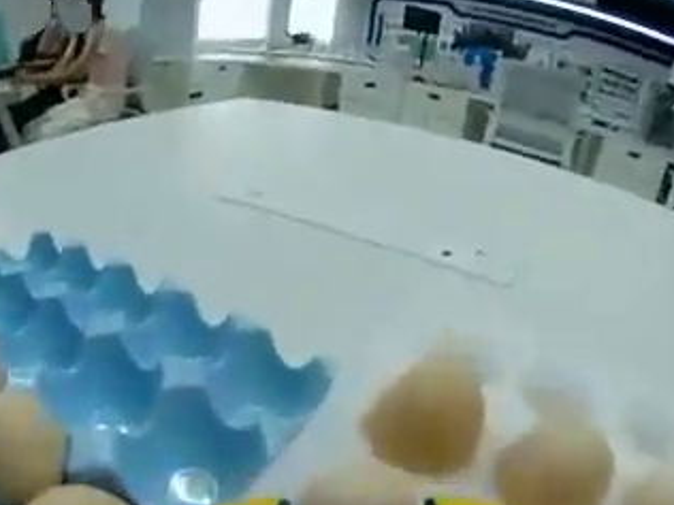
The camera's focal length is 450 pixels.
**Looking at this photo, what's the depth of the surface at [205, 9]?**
About 479.4 cm

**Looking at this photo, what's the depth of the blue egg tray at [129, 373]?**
About 17.1 cm

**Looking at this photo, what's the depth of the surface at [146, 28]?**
About 348.0 cm

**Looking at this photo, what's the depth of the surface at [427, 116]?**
About 241.8 cm

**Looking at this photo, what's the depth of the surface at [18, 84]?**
About 166.5 cm

